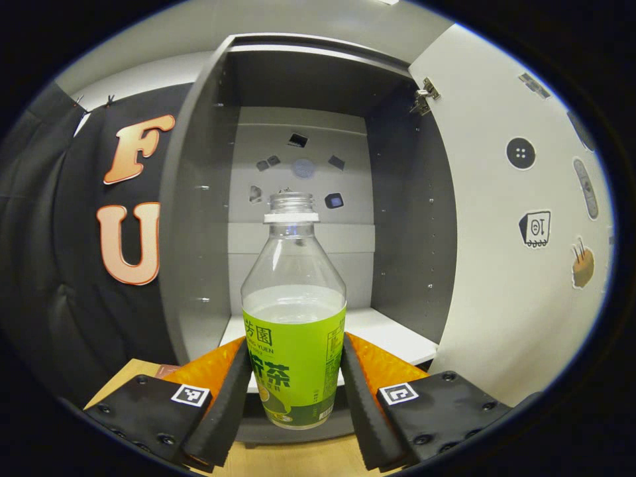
Relative to the camera, is the cabinet @ (203, 199) farther off than the bottle @ (294, 318)? Yes or no?
Answer:
yes
From the camera, how far is point (257, 91)? In cm, please.
Answer:
about 37.7 centimetres
how far away is point (426, 148) from the camera in this shot
In cm, please.
Answer:
about 31.0 centimetres
Would point (405, 309) be more than 60 centimetres from the camera in this shot? Yes or no?
Answer:
no
Depth ordering question: point (231, 202) in front of point (190, 313) relative to the camera? Yes or no?
Answer:
no
Depth reading at point (332, 195)? In cm, please.
Answer:
about 51.8 centimetres
How far back from the lens is point (385, 228)? In cm, please.
Answer:
about 47.9 centimetres
